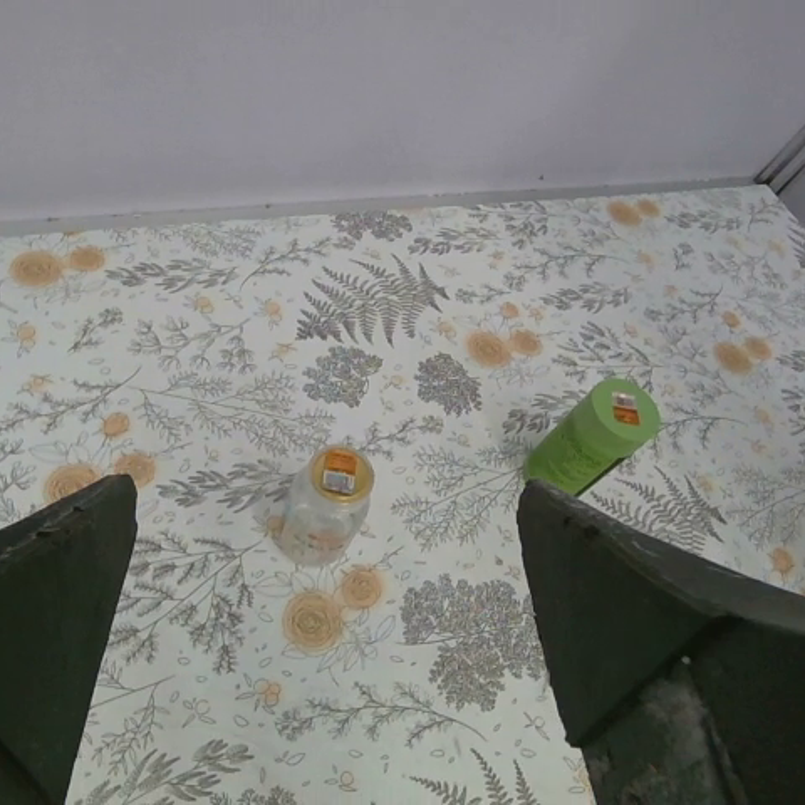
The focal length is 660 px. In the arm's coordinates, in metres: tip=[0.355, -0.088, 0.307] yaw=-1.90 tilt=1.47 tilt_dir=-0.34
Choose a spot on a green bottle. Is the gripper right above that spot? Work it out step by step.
Green bottle: pixel (614, 420)
Spot straight below the gripper: (233, 714)
Error right in the image ≈ 0.225 m
Error up in the image ≈ 0.170 m
Image right, in the arm's axes = (cos(yaw), sin(yaw)) = (cos(-1.90), sin(-1.90)) = (-0.323, -0.946)
Image up, in the arm's axes = (-sin(yaw), cos(yaw)) = (0.946, -0.323)
Move = error right * image right + error up * image up = 0.225 * (-0.323, -0.946) + 0.170 * (0.946, -0.323) = (0.088, -0.268) m
Target = tip + move = (0.355, -0.088) + (0.088, -0.268) = (0.443, -0.356) m
Distance to move = sqrt(0.088^2 + (-0.268)^2) = 0.282 m
Lined up (within 0.02 m)? 0.282 >= 0.02, so no
